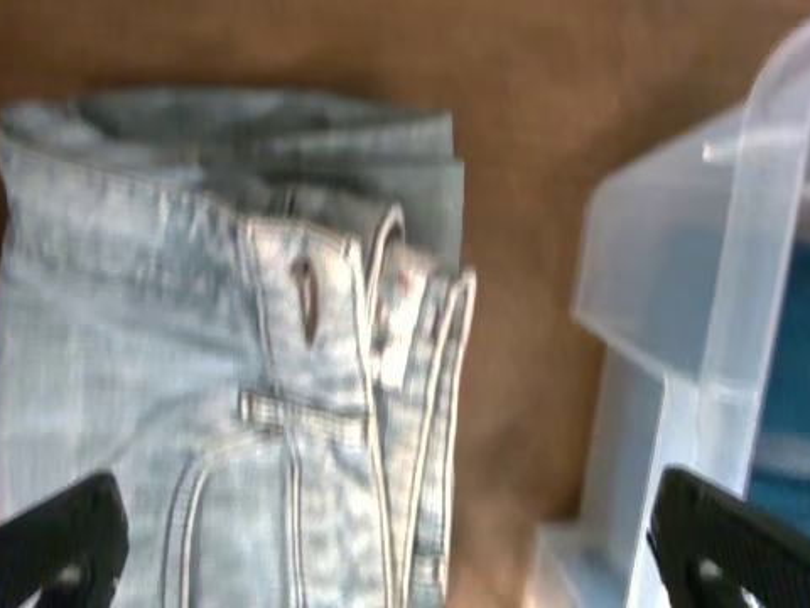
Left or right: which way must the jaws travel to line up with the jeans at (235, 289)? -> left
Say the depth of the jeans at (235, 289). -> 8.0in
